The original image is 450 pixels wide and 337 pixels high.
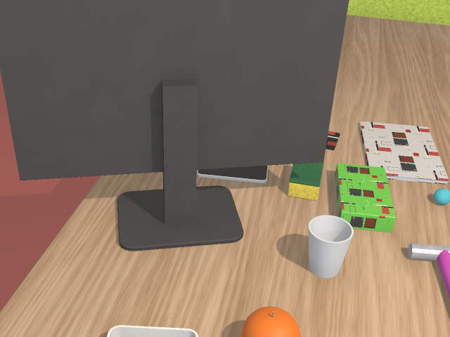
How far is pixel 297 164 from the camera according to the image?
46.23 inches

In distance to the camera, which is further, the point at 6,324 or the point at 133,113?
the point at 133,113

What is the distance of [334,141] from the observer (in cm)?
133.9

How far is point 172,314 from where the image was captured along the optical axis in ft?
2.860

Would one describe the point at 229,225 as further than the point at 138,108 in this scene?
Yes

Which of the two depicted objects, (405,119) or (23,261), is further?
(23,261)

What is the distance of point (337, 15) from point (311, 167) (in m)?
0.352

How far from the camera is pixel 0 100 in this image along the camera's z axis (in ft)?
10.566

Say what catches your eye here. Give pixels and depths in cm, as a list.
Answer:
- cup (326, 251): 91.3 cm
- ball (441, 196): 112.3 cm

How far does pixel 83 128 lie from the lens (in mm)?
935

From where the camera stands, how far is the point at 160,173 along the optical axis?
119.5cm

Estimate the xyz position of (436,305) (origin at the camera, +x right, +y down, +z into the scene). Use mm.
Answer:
(332, 216, 910)

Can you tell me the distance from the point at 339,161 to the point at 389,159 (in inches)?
4.28

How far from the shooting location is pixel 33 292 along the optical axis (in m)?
0.897

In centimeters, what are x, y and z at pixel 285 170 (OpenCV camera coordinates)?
(12.7, 0.4, 122.7)

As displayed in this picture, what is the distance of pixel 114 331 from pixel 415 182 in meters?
0.707

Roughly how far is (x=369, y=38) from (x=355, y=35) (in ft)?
0.168

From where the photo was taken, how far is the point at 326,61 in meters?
0.948
